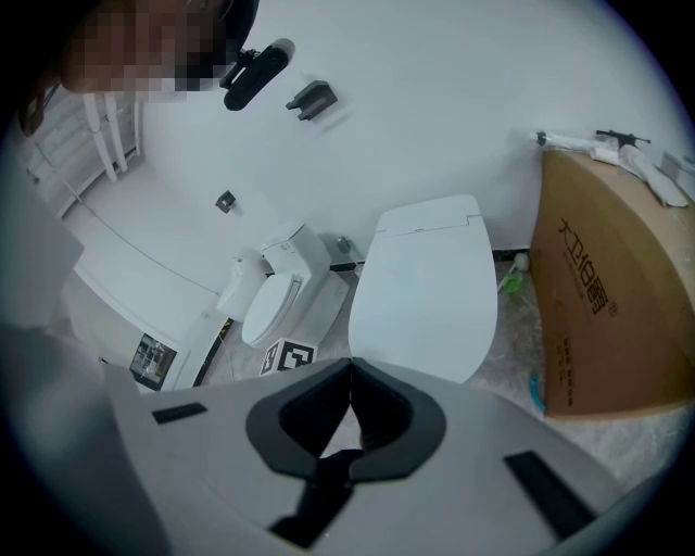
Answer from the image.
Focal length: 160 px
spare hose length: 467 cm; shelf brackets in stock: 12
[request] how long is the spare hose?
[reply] the spare hose is 467 cm long.
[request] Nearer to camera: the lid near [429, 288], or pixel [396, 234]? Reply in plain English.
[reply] The lid near [429, 288], by the look of it.
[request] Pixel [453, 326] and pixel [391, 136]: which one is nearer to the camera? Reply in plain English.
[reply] Pixel [453, 326] is in front.
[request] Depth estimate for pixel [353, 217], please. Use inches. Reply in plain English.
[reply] I'd estimate 37.2 in.
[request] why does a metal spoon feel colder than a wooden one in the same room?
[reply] metal conducts heat away from your hand faster than wood does, so it feels colder even at the same temperature.
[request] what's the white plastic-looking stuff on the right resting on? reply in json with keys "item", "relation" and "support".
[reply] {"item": "white plastic-looking stuff", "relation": "on", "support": "big brown cardboard box"}
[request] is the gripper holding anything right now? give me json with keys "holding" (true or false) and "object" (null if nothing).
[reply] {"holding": false, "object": null}
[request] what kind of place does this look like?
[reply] it looks like a white-walled room with toilets standing on the floor, maybe a showroom or storage area.
